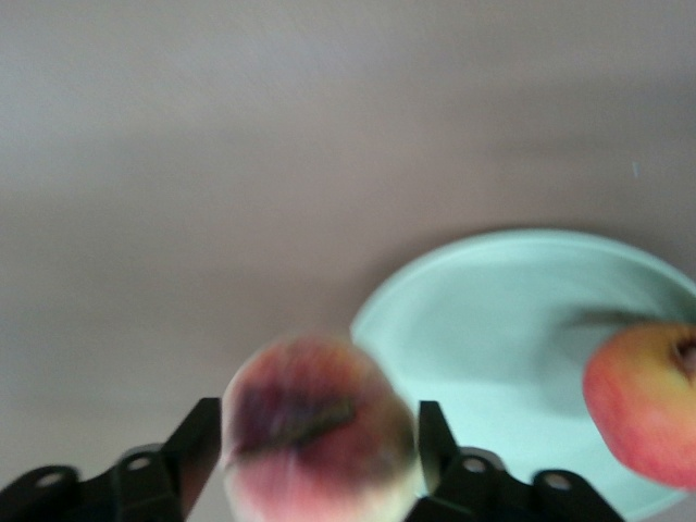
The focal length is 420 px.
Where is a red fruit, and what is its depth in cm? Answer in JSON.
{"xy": [642, 397], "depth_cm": 17.9}
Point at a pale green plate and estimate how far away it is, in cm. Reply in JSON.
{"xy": [489, 327], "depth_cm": 25.8}
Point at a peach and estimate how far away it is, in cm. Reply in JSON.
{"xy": [318, 427], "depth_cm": 13.0}
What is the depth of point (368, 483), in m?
0.12
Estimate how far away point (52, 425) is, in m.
0.42
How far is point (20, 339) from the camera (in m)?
0.38
